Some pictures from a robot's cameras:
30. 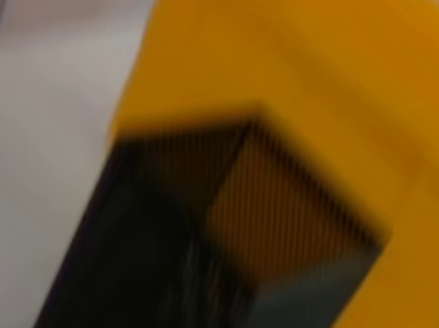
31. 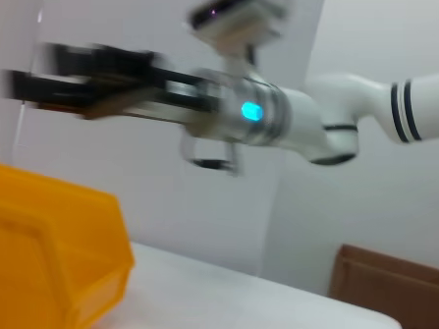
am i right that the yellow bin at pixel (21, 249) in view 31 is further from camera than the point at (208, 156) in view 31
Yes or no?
No.

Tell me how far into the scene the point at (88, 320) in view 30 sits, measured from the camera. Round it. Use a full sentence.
From where the picture was taken, the point at (88, 320) in view 30 is about 14 inches away.

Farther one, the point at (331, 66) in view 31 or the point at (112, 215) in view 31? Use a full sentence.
Of the pair the point at (331, 66) in view 31 and the point at (112, 215) in view 31, the one farther out is the point at (331, 66) in view 31.

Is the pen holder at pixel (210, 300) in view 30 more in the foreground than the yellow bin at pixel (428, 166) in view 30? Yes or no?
Yes.

